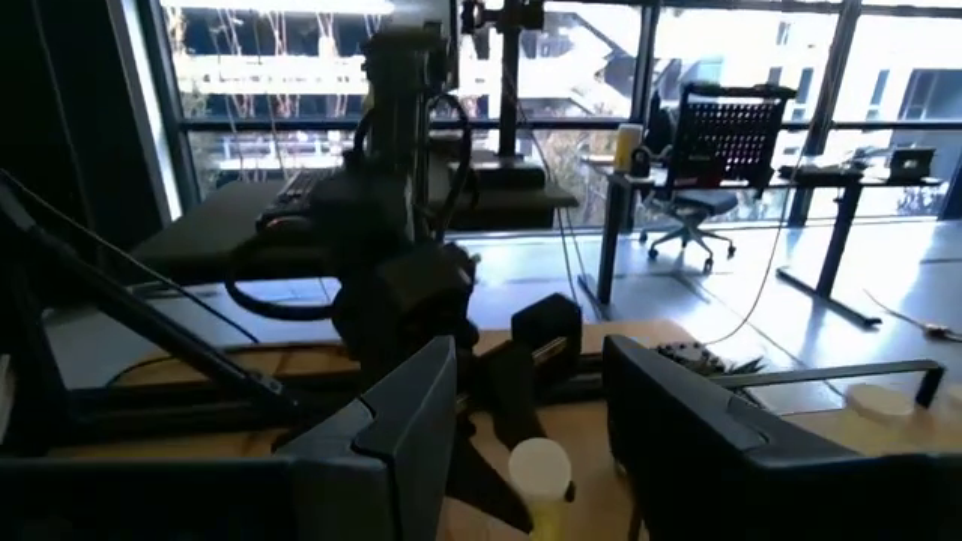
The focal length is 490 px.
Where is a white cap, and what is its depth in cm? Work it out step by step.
Pixel: (538, 465)
Edge pixels: (508, 468), (570, 468)
Apparent size = 570 - 508 = 62 px
Actual size ≈ 2.6 cm
Depth = focal length * actual size / apparent size = 490 * 2.6 / 62 = 20.5 cm
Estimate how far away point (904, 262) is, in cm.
337.6
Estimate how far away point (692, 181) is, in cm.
221.8
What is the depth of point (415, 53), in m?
0.312
